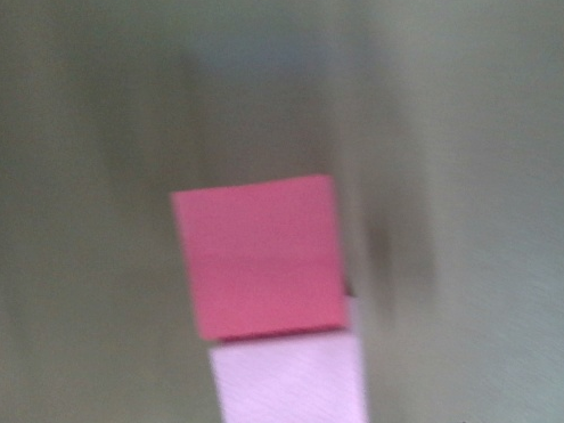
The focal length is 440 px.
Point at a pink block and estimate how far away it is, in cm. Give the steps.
Pixel: (259, 242)
Edge pixels: (186, 267), (338, 250)
Size in the image = √((338 - 186)² + (267 - 250)²) = 153 px
Physical size ≈ 6.0 cm
Distance from the camera = focal length · physical size / size in the image = 440 · 6.0 / 153 = 17.3 cm
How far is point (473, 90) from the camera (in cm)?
20.5
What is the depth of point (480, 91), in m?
0.205
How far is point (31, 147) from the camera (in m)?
0.243
